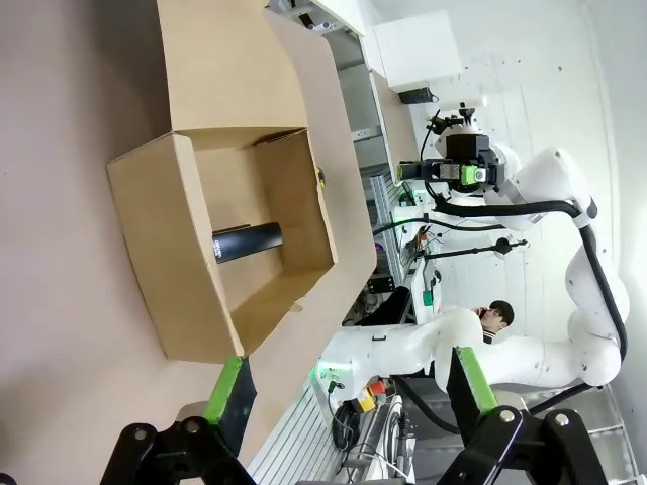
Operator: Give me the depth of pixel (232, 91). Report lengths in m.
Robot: 0.292 meters
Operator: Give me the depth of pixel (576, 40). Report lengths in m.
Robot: 2.154 meters
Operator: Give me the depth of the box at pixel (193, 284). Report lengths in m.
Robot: 0.263 meters
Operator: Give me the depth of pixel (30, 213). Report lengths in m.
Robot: 0.198 meters
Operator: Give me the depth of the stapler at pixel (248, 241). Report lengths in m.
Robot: 0.367 meters
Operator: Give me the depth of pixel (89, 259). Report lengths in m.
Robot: 0.244 meters
